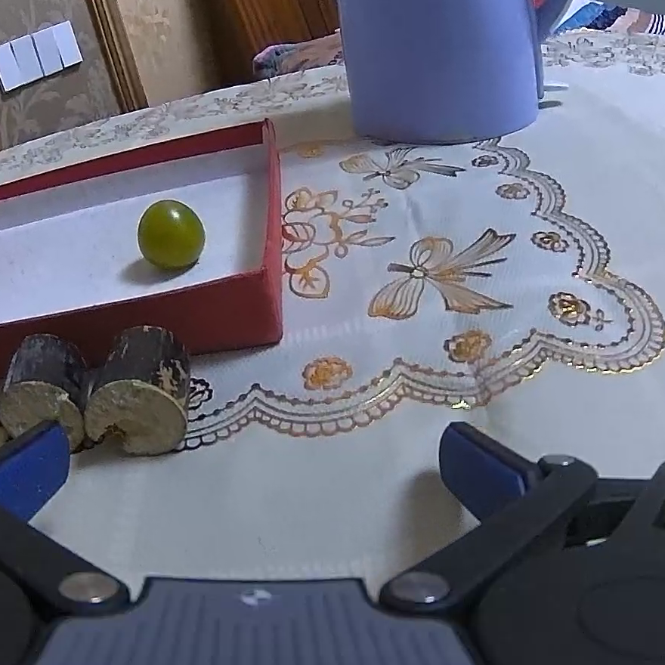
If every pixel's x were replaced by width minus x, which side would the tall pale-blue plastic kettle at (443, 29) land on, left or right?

Left

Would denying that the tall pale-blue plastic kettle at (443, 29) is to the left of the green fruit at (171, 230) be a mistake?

No

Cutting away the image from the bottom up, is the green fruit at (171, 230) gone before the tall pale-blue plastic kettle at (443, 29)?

Yes

